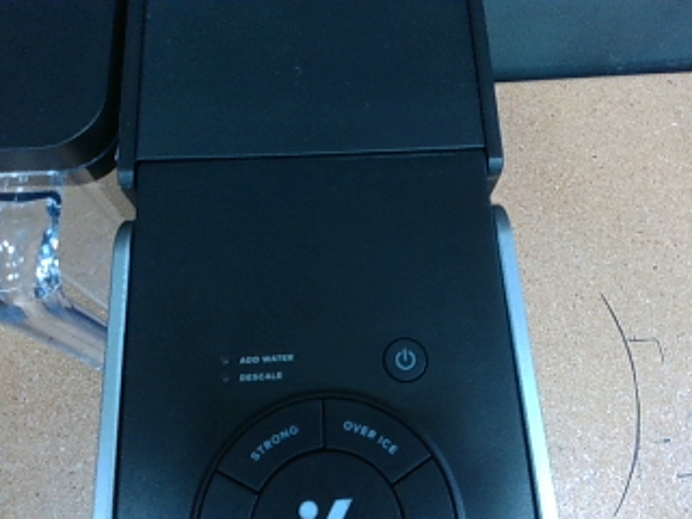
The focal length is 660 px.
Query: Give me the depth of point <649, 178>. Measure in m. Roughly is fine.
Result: Its depth is about 0.55 meters.
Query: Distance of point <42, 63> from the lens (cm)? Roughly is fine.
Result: I'd estimate 21 centimeters.
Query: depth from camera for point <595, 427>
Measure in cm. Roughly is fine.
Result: It's roughly 48 centimeters from the lens.
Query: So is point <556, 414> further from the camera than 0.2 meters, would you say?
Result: Yep.
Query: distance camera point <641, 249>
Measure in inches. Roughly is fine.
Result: Its depth is about 21 inches.
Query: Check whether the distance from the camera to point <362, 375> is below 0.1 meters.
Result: Nope.
